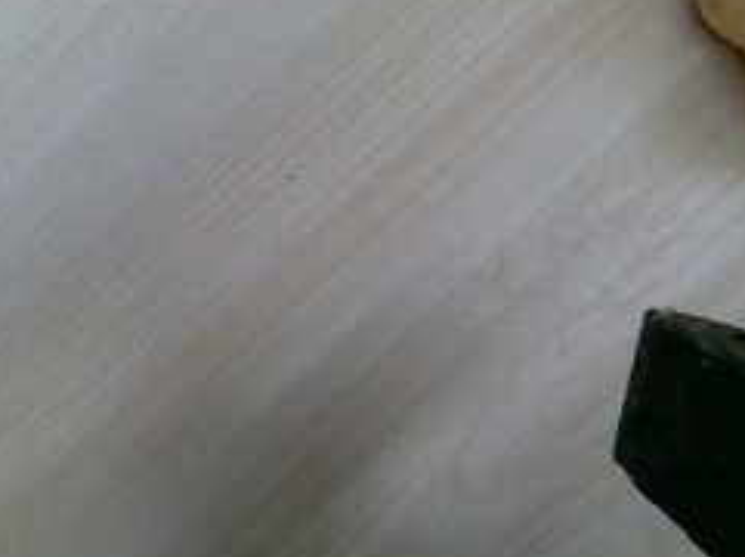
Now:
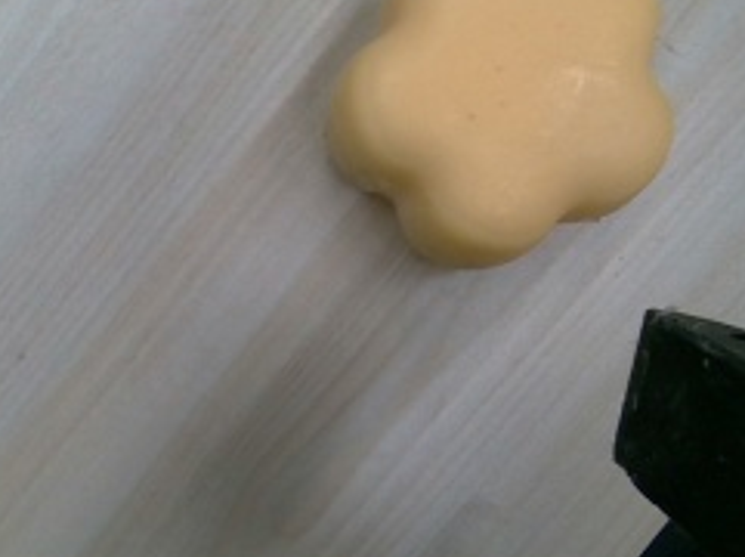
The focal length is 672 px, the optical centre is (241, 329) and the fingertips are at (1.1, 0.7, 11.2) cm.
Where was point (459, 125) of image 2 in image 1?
out of view
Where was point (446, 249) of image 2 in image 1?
out of view
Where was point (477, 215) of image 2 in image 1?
out of view
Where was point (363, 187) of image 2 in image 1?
[730, 35]
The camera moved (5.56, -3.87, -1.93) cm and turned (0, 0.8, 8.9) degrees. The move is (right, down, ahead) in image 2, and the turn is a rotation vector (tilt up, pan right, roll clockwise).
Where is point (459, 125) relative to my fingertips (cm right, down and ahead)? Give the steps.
In image 1: out of view, so can't triangulate
Depth ≈ 12.1 cm
Right of the camera = (x - centre x) × depth / focal length = (459 - 241) × 12.1 / 672 = 3.9 cm
Down from the camera = (y - centre y) × depth / focal length = (125 - 329) × 12.1 / 672 = -3.7 cm
From the fingertips = (right, down, depth) - fingertips = (3.9, -3.7, 12.1) - (1.1, 0.7, 11.2) = (2.8, -4.4, 0.9) cm
Would the fingertips close on that exact spot? no
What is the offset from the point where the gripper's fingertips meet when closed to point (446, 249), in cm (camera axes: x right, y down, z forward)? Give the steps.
In image 1: out of view, so can't triangulate
Depth ≈ 13.0 cm
Right of the camera = (x - centre x) × depth / focal length = (446 - 241) × 13.0 / 672 = 4.0 cm
Down from the camera = (y - centre y) × depth / focal length = (249 - 329) × 13.0 / 672 = -1.5 cm
From the fingertips = (right, down, depth) - fingertips = (4.0, -1.5, 13.0) - (1.1, 0.7, 11.2) = (2.9, -2.2, 1.8) cm
Would the fingertips close on that exact spot? no
